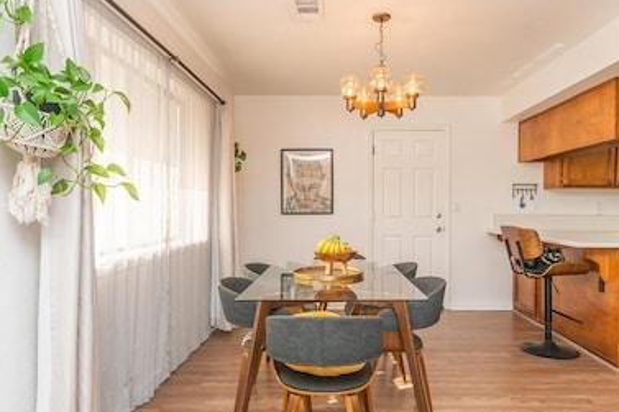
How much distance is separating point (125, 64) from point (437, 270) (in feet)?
12.8

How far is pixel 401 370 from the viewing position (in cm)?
282

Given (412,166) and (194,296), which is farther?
(412,166)

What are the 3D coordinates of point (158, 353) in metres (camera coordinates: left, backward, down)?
(0.96, -3.01, 0.95)

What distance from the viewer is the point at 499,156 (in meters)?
5.19

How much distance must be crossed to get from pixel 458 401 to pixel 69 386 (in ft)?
6.95

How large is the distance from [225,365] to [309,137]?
9.14ft

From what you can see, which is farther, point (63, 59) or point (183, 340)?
point (183, 340)

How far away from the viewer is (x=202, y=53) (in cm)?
380

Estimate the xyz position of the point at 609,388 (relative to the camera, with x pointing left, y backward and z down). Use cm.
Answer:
(-200, -289, 121)

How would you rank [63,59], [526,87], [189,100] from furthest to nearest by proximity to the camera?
[526,87] → [189,100] → [63,59]

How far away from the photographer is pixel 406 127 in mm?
5226

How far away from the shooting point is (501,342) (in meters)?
3.91

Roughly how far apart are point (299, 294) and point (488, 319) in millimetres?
3308

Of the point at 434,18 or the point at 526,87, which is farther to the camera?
the point at 526,87

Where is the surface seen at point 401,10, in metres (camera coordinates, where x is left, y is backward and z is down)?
(-0.61, -2.96, -1.28)

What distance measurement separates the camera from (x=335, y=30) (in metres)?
3.30

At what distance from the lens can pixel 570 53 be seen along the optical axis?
3.56 metres

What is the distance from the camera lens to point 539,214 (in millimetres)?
5125

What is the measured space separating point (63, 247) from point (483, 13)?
2.82 meters

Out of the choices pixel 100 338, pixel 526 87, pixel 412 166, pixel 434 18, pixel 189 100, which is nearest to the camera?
pixel 100 338

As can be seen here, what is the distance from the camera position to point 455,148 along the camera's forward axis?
17.1 ft

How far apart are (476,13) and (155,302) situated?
284 cm
